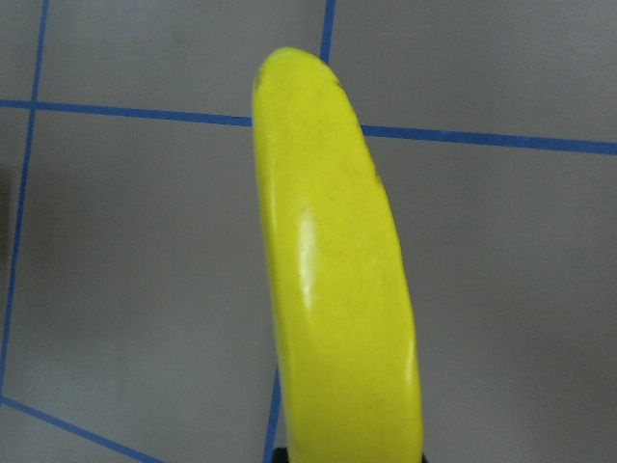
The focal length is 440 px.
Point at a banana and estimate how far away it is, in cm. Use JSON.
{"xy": [341, 306], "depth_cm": 12.0}
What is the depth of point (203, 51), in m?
0.50
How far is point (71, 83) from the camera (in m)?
0.56
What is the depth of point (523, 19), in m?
0.39
